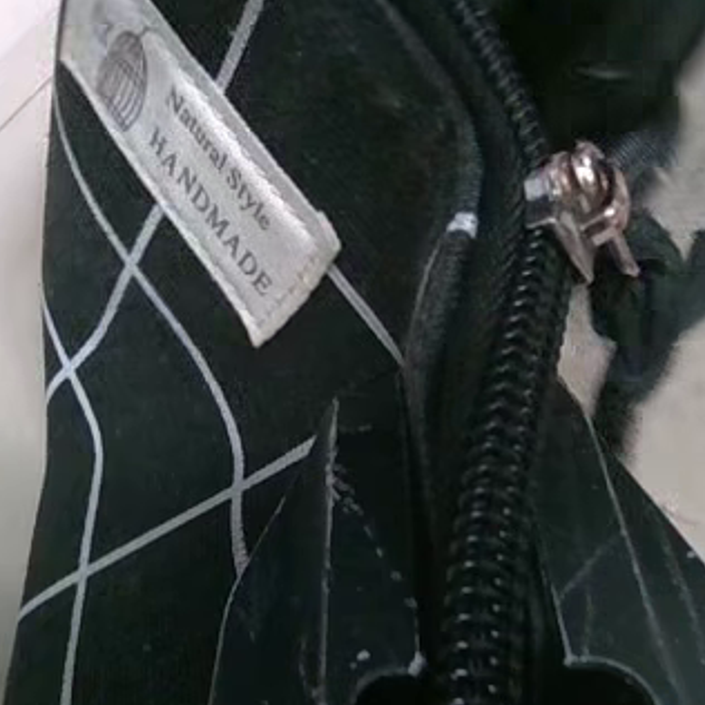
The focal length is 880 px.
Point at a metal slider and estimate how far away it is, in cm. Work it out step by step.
Position in the image: (576, 195)
Endpoints: (572, 151), (586, 280)
Apparent size = √((586 − 572)² + (280 − 151)²) = 130 px
Physical size ≈ 1.1 cm
Distance from the camera = focal length × physical size ÷ apparent size = 880 × 1.1 ÷ 130 = 7.4 cm
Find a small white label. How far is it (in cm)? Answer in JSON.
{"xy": [239, 213], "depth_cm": 11.4}
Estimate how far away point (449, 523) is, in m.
0.066
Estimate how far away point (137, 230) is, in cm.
13.6
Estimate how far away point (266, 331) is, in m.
0.113
